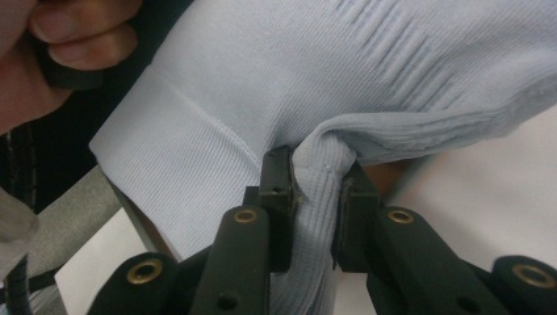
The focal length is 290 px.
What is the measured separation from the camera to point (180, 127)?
0.138 meters

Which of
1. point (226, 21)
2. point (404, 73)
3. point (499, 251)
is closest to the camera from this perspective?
point (404, 73)

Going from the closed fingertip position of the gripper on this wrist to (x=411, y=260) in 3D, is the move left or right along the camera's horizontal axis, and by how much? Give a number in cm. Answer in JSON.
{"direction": "right", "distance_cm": 1.8}

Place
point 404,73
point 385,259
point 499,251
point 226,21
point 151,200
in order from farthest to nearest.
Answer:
point 499,251 > point 151,200 > point 226,21 > point 404,73 > point 385,259

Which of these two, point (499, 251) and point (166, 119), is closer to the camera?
point (166, 119)

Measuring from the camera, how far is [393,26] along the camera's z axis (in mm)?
85

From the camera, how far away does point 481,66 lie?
0.268 feet

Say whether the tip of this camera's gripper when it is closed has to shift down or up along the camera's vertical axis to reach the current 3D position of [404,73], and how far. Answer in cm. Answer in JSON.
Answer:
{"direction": "up", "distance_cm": 3.2}

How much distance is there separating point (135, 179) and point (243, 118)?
6.5 centimetres

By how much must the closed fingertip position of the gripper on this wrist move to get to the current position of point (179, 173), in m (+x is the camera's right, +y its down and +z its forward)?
(-0.055, 0.001, 0.020)

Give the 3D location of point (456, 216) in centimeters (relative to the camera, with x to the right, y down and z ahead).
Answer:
(12.1, 4.0, 19.2)

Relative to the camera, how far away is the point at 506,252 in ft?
0.569

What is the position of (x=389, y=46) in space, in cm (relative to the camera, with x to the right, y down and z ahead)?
(3.4, -3.4, 8.6)

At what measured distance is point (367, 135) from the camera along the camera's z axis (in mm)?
88

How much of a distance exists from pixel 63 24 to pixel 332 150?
0.106 metres

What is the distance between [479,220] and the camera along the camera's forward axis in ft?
0.611

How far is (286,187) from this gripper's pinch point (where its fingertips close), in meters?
0.034

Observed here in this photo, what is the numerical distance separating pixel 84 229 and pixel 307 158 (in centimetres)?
147.0

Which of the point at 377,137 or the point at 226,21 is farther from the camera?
the point at 226,21

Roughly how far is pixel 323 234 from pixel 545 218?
0.595 ft

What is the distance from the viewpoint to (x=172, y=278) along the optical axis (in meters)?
0.057

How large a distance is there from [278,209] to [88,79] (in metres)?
0.111

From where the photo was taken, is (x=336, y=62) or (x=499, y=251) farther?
(x=499, y=251)

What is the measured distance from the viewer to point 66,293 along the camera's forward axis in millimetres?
262

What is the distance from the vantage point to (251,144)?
0.116 m

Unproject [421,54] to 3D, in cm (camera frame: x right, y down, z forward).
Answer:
(4.2, -3.0, 8.4)
